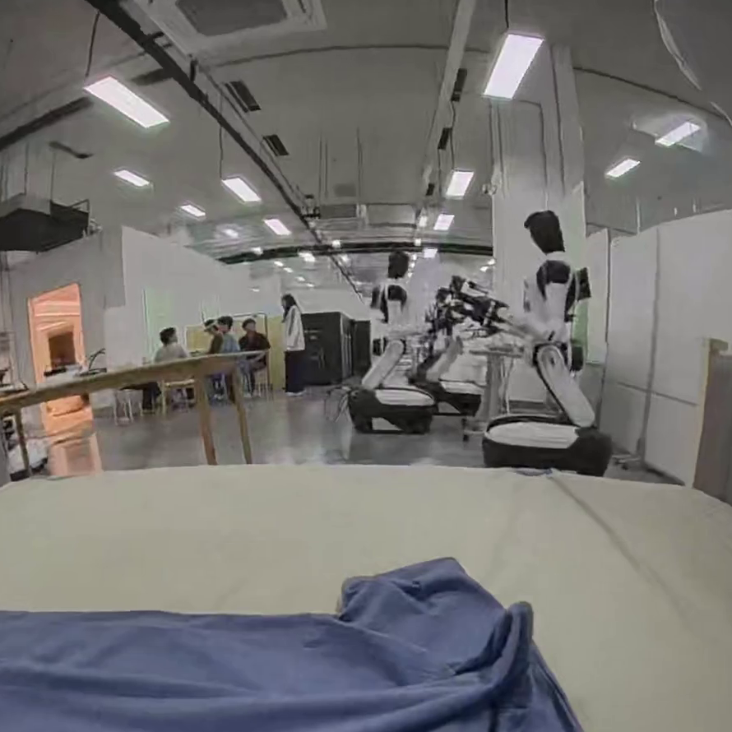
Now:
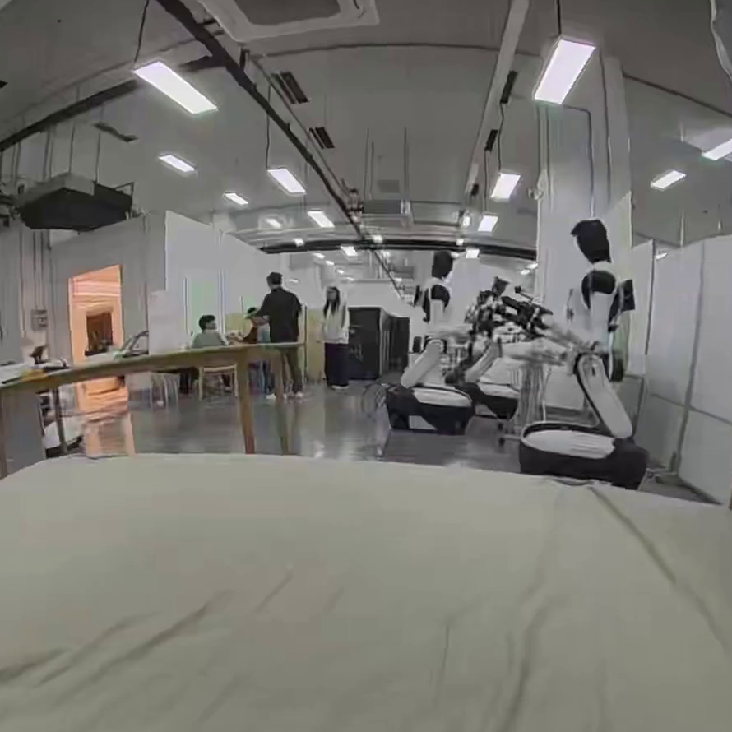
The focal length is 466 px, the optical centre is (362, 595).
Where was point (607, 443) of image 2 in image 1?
[570, 432]
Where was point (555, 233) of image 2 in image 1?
[510, 227]
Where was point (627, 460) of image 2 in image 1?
[591, 449]
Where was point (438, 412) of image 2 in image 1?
[401, 412]
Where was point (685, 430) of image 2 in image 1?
[648, 415]
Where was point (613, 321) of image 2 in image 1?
[569, 311]
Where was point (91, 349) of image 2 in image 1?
[51, 370]
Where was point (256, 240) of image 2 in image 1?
[214, 251]
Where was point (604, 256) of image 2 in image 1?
[558, 246]
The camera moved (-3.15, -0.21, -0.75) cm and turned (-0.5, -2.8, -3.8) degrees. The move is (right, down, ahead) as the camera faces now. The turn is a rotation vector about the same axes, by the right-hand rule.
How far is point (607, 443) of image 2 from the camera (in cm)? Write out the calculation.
Match in image 1: (570, 432)
Lens distortion: too large to triangulate
Depth ~ 217.8 cm
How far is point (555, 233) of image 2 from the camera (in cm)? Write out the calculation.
Match in image 1: (510, 227)
Lens distortion: too large to triangulate
Depth ~ 414.3 cm
